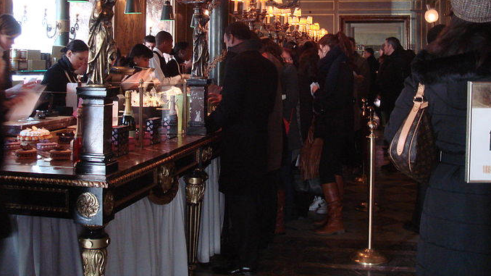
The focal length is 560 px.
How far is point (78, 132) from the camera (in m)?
2.566
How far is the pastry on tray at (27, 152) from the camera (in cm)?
275.4
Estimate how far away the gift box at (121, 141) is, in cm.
285.9
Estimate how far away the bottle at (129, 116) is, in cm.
312.1
